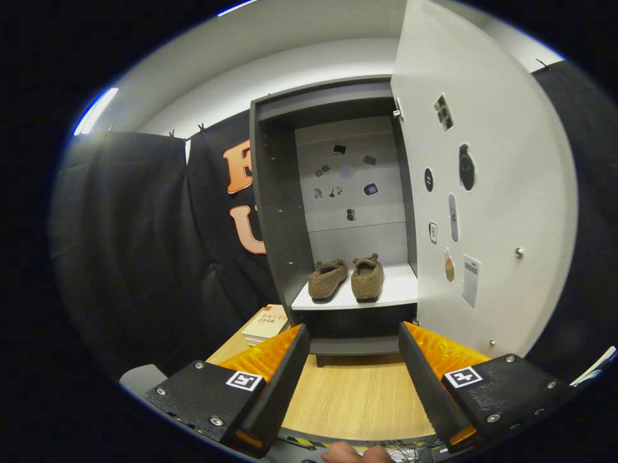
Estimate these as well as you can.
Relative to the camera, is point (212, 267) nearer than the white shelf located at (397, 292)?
no
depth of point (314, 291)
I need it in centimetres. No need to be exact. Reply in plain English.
Measured from the camera, point (314, 291) is 51 centimetres away.
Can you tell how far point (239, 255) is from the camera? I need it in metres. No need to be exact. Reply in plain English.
The depth of point (239, 255) is 1.07 metres.
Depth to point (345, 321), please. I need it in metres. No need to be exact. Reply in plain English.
In camera coordinates, point (345, 321) has a depth of 0.64 metres.
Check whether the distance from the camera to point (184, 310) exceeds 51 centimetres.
yes
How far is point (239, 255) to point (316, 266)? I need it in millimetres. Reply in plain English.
The 3D distance between point (239, 255) and point (316, 266) comes to 500 millimetres.
